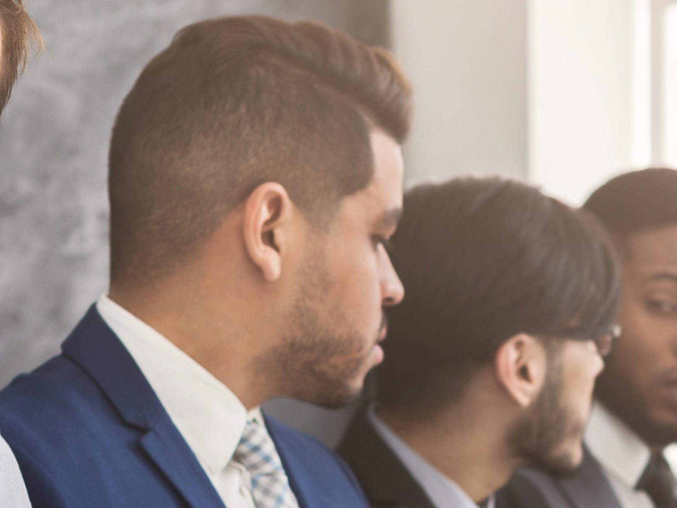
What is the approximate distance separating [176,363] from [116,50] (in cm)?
76

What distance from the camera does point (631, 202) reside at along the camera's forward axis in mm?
2700

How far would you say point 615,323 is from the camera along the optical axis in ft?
7.79

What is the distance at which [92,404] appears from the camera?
1.61 metres

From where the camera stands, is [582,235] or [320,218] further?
[582,235]

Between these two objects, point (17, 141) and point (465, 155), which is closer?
point (17, 141)

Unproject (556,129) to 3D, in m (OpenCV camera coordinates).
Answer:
(0.51, -0.29, 3.27)

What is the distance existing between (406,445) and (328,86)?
2.02 feet

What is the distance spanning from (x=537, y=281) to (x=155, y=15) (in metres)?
0.80

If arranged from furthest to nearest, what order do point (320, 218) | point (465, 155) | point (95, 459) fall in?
point (465, 155)
point (320, 218)
point (95, 459)

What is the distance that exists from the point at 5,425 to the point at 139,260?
0.37 metres

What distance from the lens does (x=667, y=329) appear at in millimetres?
2615

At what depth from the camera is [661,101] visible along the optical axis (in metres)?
3.57

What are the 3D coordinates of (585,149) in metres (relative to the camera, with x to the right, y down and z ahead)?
(0.59, -0.25, 3.35)

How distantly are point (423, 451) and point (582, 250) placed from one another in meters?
0.43

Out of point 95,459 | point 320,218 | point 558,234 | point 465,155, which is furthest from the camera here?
point 465,155

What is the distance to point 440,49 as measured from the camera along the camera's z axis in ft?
10.6

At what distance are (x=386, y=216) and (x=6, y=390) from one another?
600 mm

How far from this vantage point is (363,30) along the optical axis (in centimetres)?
317

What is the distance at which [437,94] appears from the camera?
3.23 meters

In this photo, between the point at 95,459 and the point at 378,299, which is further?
the point at 378,299

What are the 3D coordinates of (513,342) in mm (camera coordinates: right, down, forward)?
(276, 140, 2202)

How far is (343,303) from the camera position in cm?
187
